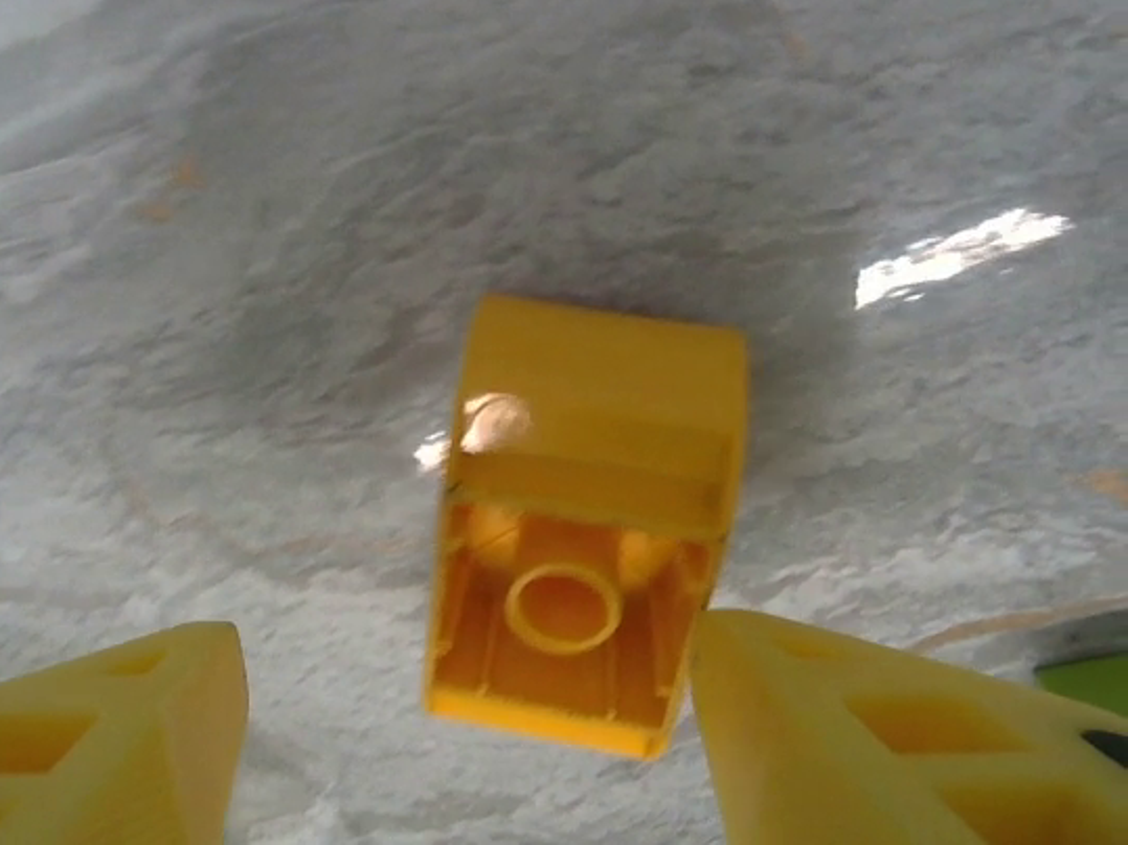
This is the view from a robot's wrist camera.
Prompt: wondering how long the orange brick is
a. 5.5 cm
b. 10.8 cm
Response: a.

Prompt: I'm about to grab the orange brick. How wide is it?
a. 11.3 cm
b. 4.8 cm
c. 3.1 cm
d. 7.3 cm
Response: c.

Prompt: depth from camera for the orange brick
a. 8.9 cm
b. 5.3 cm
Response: a.

